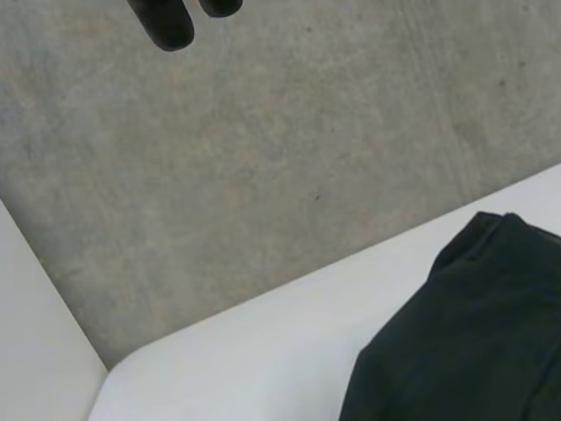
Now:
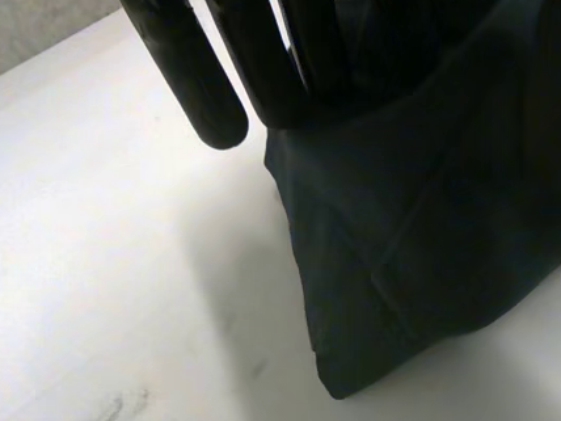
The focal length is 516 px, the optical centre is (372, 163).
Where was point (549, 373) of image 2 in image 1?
out of view
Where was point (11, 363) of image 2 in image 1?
out of view
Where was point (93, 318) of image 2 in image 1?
out of view
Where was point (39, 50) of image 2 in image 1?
[273, 287]
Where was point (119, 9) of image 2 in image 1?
[340, 262]
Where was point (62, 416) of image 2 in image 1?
out of view
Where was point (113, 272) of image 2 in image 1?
out of view
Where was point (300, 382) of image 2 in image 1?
out of view
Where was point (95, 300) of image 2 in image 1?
out of view
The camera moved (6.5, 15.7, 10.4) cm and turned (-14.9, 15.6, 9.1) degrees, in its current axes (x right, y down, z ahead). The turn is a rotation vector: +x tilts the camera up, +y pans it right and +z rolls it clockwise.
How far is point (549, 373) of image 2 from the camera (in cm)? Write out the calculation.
Match in image 1: out of view, so can't triangulate
Depth by eye ≈ 12.9 cm
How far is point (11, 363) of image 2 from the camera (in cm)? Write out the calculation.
Match in image 1: out of view, so can't triangulate
Depth by eye ≈ 19.0 cm
